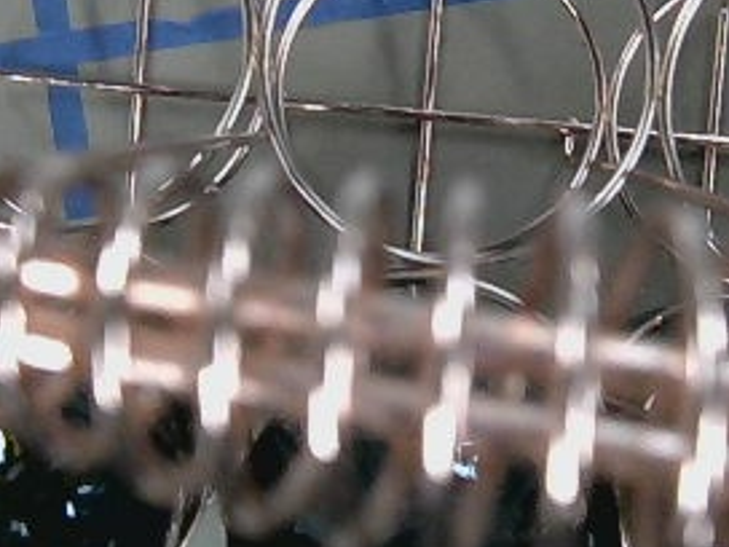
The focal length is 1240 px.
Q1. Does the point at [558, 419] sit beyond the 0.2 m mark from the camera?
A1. no

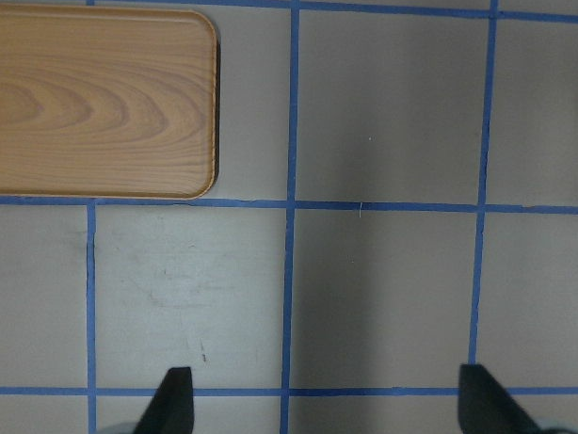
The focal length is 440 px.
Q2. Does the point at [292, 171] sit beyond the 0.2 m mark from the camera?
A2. yes

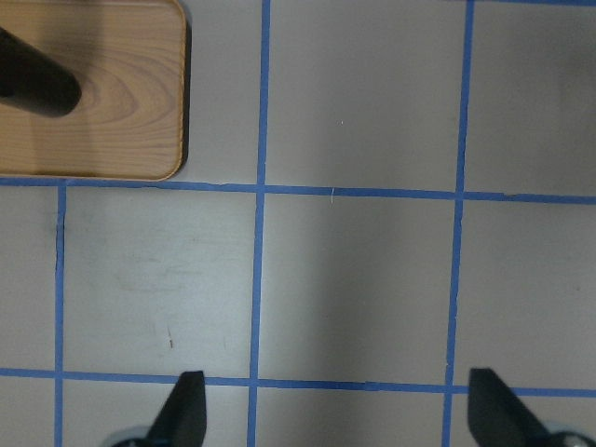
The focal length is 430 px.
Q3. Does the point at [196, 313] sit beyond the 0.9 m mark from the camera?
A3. no

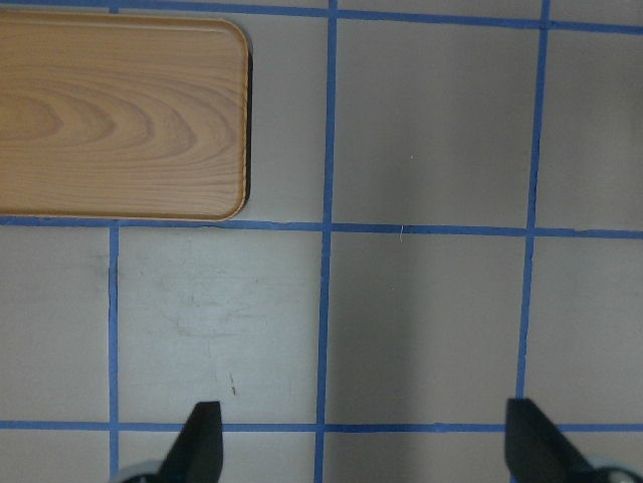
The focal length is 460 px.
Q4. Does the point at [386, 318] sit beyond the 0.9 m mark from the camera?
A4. no

